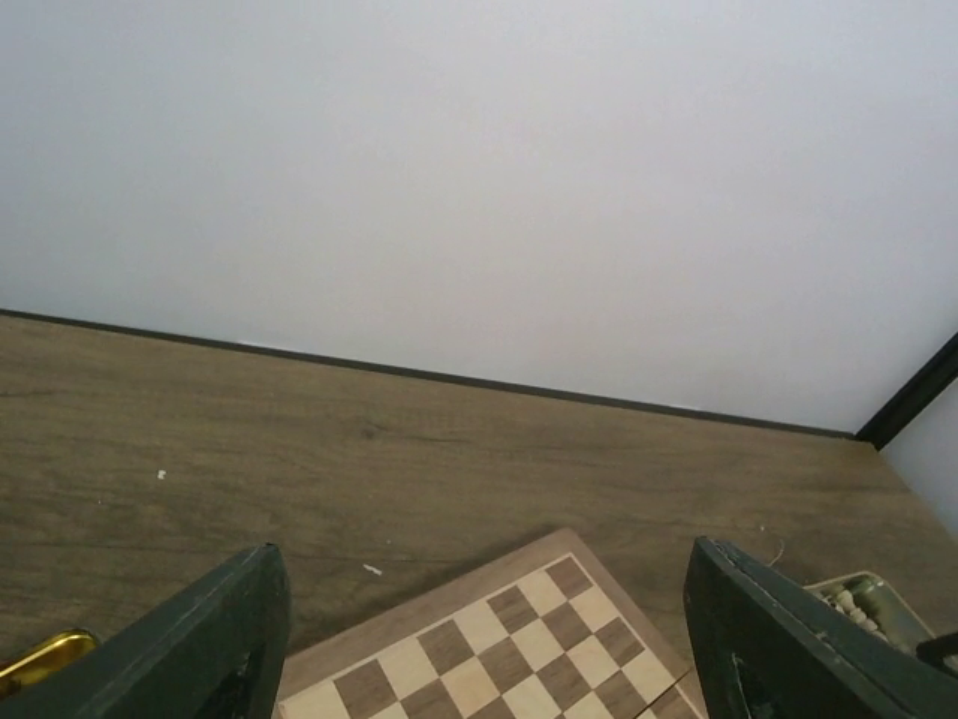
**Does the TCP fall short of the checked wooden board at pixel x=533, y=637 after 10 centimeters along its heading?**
yep

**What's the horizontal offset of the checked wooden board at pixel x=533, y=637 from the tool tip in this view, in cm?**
right 3.4

